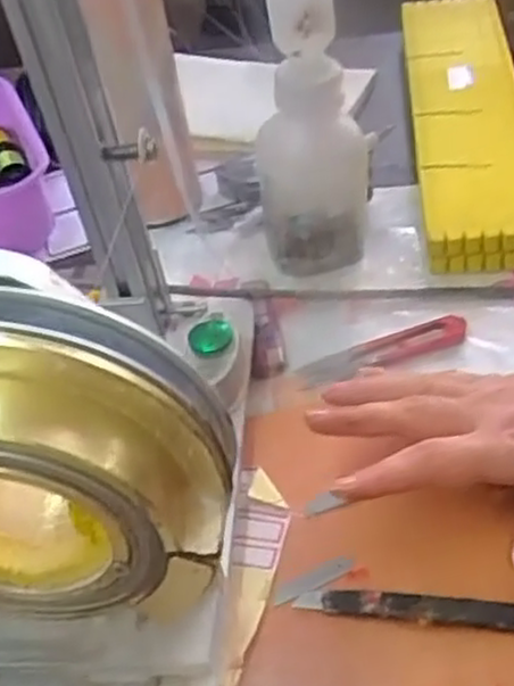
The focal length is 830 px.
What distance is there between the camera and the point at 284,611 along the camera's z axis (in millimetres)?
367

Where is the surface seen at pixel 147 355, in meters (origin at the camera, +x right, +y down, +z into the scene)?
(-0.031, 0.004, 0.235)

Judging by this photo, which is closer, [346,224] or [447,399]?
[447,399]

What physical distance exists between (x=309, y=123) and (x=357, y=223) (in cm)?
8.0

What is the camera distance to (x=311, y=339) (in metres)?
0.49

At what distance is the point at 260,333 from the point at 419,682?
0.23 metres

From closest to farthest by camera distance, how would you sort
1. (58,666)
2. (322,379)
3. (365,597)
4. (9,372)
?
(9,372) → (58,666) → (365,597) → (322,379)

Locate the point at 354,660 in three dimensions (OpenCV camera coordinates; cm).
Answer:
(4.2, 13.6, 34.5)

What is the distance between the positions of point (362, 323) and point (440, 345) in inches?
2.01

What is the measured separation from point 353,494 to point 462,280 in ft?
0.69

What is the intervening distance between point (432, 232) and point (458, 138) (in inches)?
4.40

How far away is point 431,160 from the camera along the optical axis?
1.898 feet

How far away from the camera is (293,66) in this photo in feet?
1.53

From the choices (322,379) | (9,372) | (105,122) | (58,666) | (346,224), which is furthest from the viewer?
(346,224)

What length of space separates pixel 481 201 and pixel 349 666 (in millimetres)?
318

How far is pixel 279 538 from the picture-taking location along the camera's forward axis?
15.56 inches

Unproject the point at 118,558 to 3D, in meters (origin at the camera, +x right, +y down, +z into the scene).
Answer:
(-0.041, 0.064, 0.245)

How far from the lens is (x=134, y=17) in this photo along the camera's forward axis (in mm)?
511

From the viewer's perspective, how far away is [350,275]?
537 mm

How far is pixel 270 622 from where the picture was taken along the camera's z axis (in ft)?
1.20

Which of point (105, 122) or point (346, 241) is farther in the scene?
point (346, 241)

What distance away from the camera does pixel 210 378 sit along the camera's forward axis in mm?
424

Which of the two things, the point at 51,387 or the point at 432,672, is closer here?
the point at 51,387
